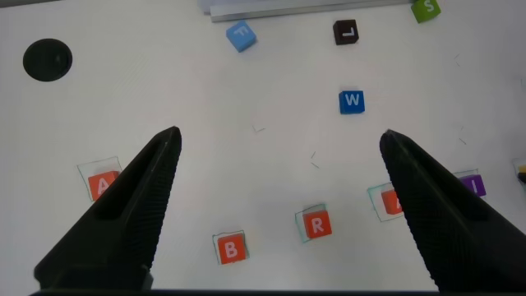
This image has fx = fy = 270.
The physical width of the orange block at (231, 243) comes out to 3.0 cm.
